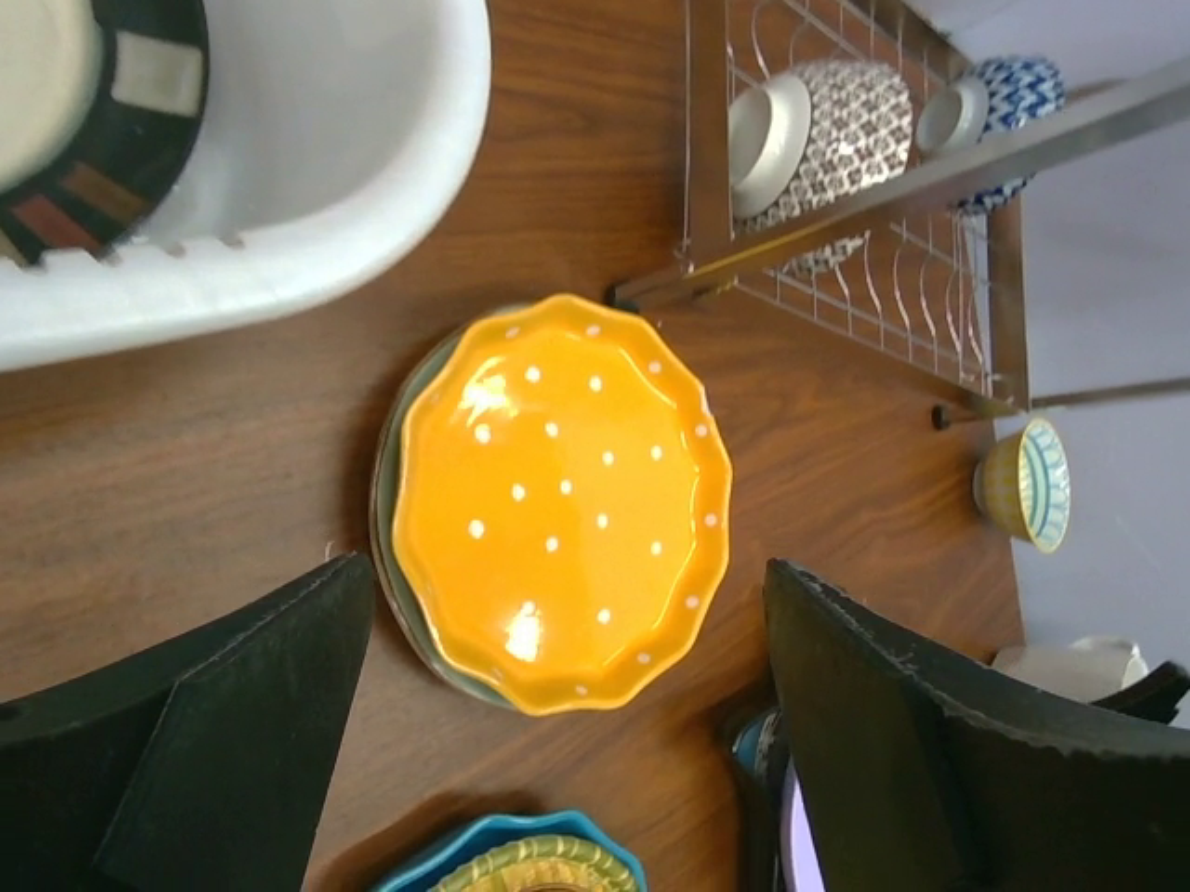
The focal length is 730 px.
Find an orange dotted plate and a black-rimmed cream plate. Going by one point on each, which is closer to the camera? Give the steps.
Orange dotted plate: pixel (560, 524), depth ≈ 34.9 cm
Black-rimmed cream plate: pixel (101, 75), depth ≈ 24.6 cm
Compare the depths: 24.6 < 34.9
Closer to the camera: black-rimmed cream plate
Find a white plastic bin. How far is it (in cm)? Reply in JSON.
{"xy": [337, 147], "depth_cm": 21.7}
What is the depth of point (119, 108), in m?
0.247
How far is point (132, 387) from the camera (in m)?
0.263
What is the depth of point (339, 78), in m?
0.224
